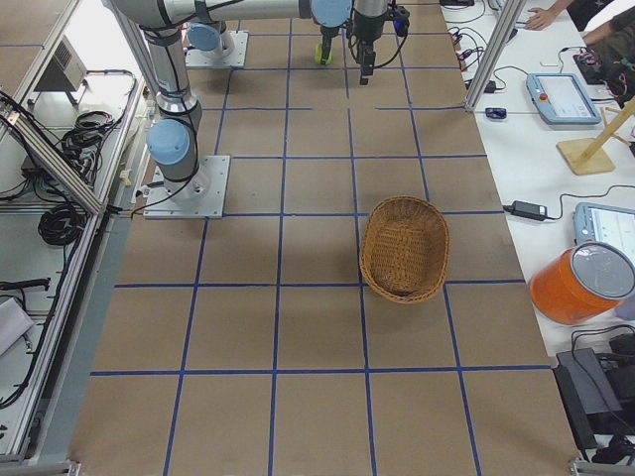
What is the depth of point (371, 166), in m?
1.278
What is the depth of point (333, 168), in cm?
127.1
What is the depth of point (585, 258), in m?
0.958
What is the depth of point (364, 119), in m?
1.395
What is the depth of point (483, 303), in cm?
102.9
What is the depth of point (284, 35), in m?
1.658
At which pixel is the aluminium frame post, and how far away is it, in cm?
(507, 25), 110.8 cm
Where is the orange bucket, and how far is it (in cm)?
(582, 282), 92.1 cm
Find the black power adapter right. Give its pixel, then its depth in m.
(520, 208), 1.256 m
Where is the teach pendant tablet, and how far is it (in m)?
(559, 98), 1.525 m
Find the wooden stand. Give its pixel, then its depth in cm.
(582, 157), 137.4 cm
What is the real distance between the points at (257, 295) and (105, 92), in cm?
217.9
